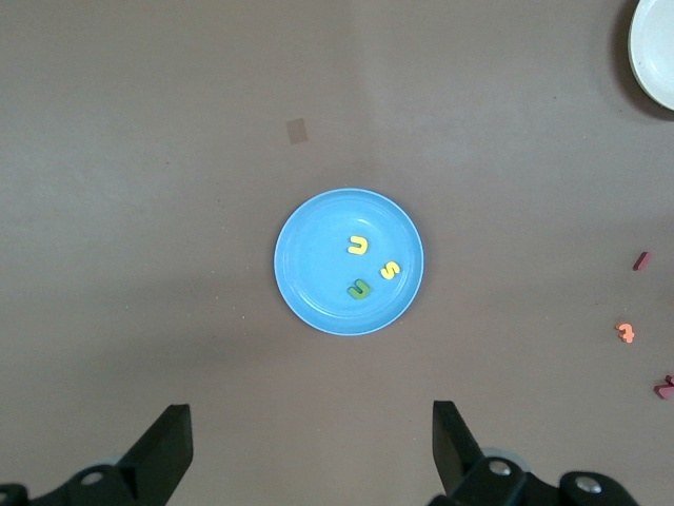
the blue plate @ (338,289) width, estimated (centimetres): 20
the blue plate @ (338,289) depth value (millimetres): 564
